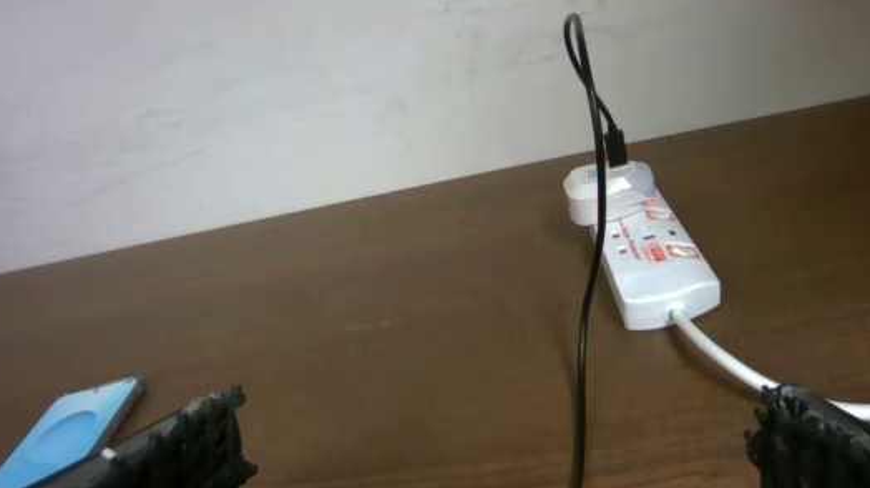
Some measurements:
How far should you strafe to line up with the phone near (70, 432)?
29.8 centimeters left
Quick check: fingertips to the phone near (70, 432), along the approach axis, how far?
About 20.3 centimeters
